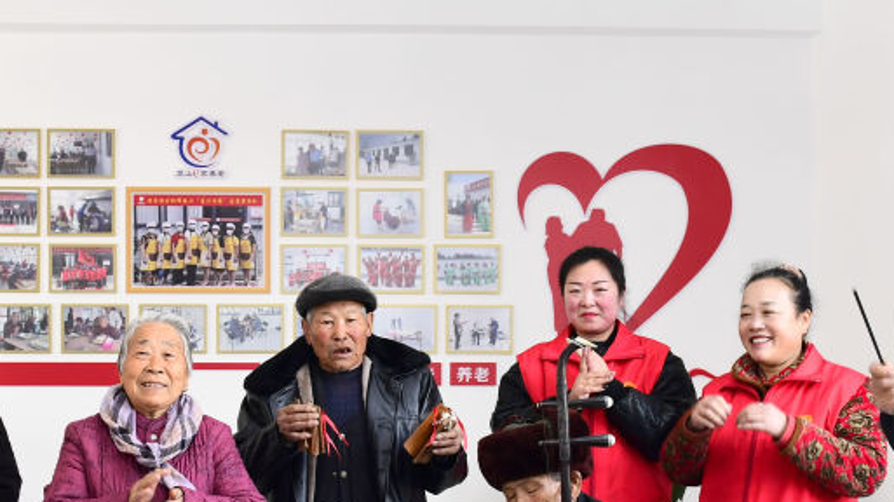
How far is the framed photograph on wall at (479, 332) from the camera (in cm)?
587.5
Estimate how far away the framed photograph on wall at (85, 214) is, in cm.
585.2
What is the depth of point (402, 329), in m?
5.859
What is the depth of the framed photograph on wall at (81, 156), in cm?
585.2
